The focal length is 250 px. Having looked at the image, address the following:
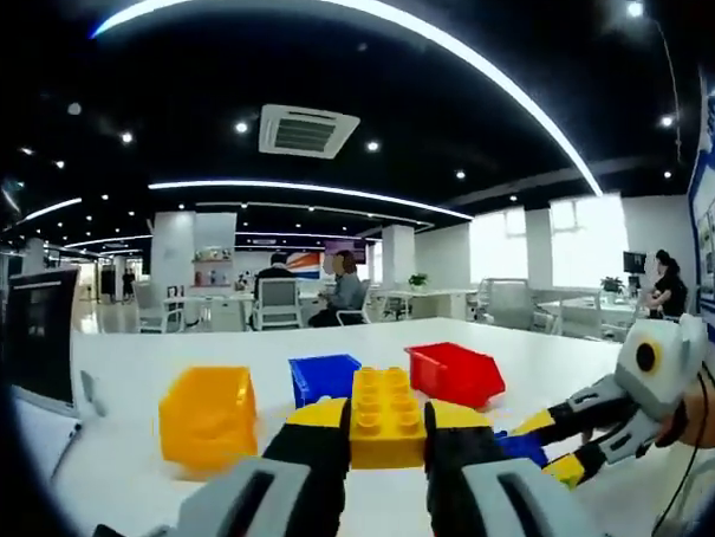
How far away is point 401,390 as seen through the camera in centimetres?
11.5

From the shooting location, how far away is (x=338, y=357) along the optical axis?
42.6 cm

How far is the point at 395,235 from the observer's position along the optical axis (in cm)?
565.9

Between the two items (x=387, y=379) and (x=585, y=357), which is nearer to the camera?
(x=387, y=379)

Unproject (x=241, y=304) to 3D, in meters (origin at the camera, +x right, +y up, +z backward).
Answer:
(-1.465, -0.427, -2.882)

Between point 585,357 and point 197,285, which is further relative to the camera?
point 197,285

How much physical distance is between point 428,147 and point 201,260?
3.696 m

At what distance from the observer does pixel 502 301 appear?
1.975 metres

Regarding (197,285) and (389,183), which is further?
(389,183)

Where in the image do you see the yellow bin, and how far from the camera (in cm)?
[206, 416], 28.0 cm

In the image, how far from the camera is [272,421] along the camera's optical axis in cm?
31.6

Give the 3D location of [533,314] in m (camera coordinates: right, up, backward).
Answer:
(1.581, -0.387, -1.816)

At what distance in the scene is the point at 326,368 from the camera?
0.410m

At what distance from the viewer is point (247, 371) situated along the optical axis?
335mm

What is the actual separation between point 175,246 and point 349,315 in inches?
155.41

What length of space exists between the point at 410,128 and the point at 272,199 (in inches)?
122.94

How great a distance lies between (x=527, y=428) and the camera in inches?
4.94

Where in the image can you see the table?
(517, 361)

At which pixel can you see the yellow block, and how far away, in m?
(384, 416), 0.094 m

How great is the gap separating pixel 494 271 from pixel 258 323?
4544 mm
